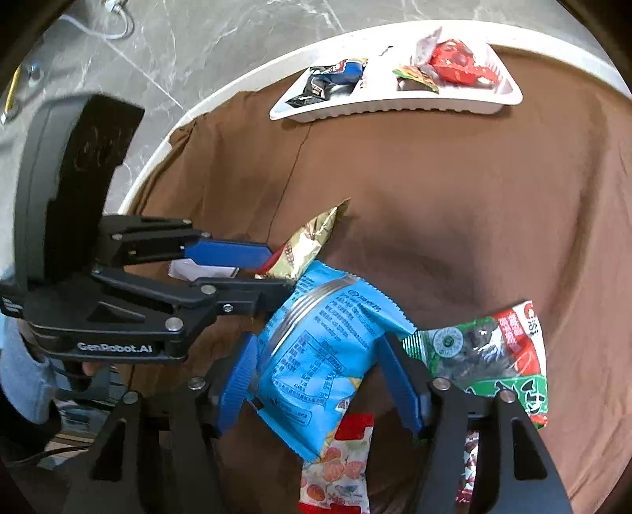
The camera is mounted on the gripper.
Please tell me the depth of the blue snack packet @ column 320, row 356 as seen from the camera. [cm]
approximately 10.4 centimetres

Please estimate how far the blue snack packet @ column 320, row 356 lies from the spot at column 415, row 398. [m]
approximately 0.048 metres

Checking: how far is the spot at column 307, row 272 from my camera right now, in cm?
approximately 13.0 centimetres

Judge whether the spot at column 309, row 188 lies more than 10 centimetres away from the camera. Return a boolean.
true

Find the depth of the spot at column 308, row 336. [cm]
approximately 10.4 centimetres

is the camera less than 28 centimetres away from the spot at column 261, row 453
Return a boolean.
true

